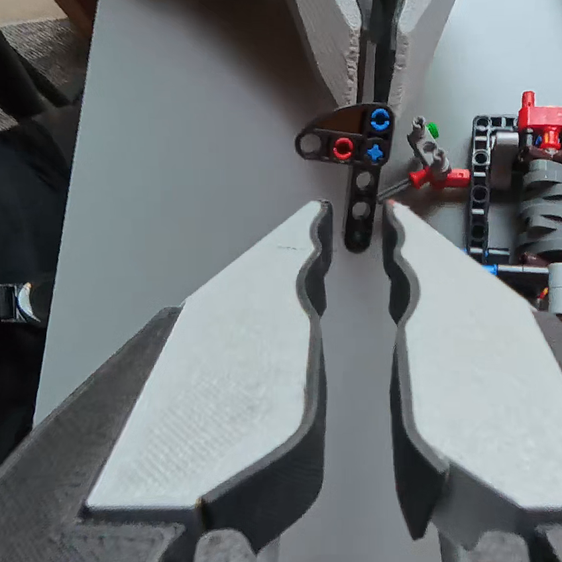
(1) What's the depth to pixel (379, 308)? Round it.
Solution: About 21 cm
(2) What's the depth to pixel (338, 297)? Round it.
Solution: About 21 cm
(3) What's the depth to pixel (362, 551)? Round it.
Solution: About 18 cm
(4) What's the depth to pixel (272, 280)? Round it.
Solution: About 10 cm
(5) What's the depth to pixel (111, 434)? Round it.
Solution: About 8 cm
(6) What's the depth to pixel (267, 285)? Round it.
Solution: About 10 cm
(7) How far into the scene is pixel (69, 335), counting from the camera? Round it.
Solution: About 24 cm
